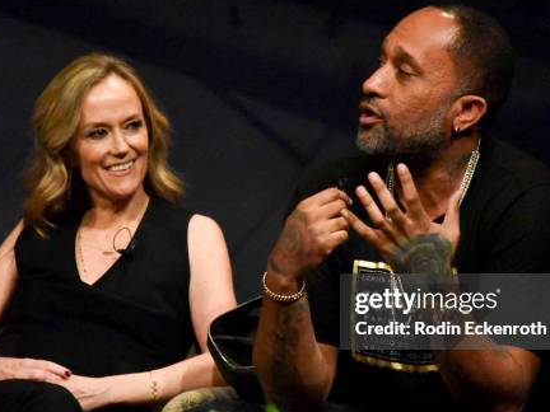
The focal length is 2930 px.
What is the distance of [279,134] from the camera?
8720 mm

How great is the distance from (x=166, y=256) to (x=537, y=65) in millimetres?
1540

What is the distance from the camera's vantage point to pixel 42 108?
7677mm

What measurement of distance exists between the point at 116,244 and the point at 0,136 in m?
1.21

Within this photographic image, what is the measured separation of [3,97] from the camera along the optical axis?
873 centimetres

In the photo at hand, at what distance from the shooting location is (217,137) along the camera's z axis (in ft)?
28.7

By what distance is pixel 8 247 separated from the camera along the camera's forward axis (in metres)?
7.81

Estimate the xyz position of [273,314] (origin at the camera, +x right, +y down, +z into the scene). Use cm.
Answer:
(0, 24, 637)

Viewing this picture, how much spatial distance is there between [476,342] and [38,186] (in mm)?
1902

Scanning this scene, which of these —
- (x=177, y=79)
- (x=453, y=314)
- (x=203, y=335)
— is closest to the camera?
(x=453, y=314)

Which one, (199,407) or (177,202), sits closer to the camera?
(199,407)

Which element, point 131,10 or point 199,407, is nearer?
point 199,407

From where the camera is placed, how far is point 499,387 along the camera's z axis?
6272mm

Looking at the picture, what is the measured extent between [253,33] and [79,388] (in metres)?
1.90

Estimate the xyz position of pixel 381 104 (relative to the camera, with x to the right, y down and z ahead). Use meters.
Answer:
(0.25, -0.24, 6.81)

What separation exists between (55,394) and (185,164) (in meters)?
2.10

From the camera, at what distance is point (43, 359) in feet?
24.3

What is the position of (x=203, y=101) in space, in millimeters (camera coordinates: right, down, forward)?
(-214, -312, 8713)

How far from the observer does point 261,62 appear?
8.71 meters

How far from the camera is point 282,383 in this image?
21.2 ft

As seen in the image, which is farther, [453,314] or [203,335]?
[203,335]

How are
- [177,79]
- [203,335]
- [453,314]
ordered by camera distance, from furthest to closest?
[177,79], [203,335], [453,314]

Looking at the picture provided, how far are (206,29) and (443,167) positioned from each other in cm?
201
